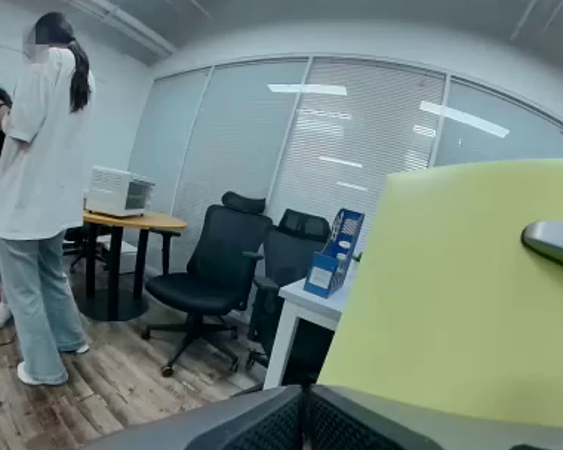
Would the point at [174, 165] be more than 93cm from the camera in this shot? Yes.
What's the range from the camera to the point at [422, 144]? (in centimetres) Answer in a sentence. From where the picture was taken, the point at [422, 144] is about 136.6cm away.
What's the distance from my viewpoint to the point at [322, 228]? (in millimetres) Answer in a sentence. The depth of the point at [322, 228] is 1464mm.
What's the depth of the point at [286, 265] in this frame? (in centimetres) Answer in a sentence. The estimated depth of the point at [286, 265] from the camera is 131.6cm.
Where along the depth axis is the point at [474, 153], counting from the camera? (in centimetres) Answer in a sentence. From the lens, the point at [474, 153] is about 122.0cm away.
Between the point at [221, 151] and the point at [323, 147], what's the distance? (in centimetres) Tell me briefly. Straight-line distance, the point at [221, 151] to the point at [323, 147]: 89.6cm.
